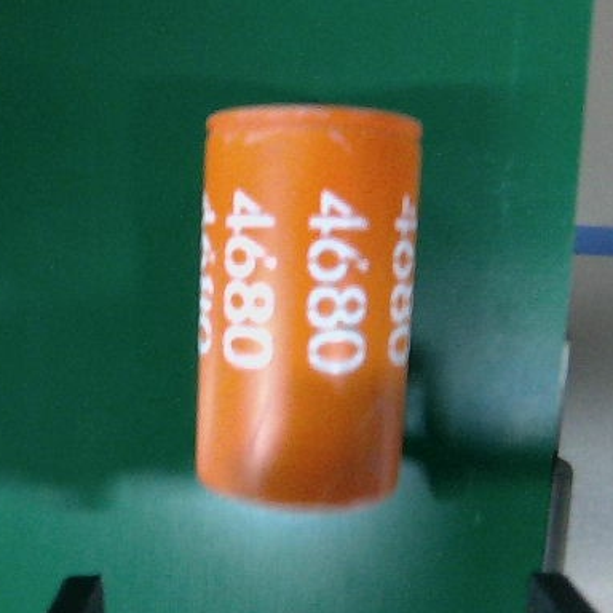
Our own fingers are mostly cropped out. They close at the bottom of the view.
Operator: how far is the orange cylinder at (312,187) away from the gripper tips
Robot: 8.6cm
